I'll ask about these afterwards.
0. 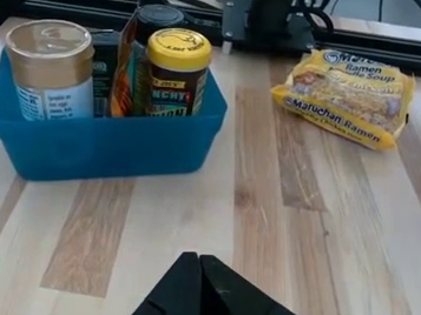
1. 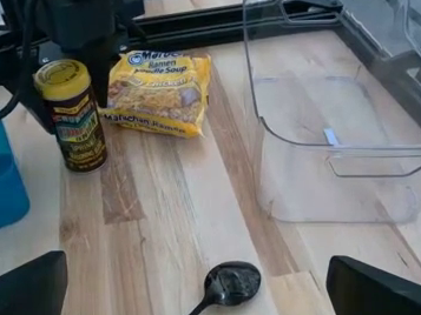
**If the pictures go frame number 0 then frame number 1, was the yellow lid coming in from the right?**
Yes

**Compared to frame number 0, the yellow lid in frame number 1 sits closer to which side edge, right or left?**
Left

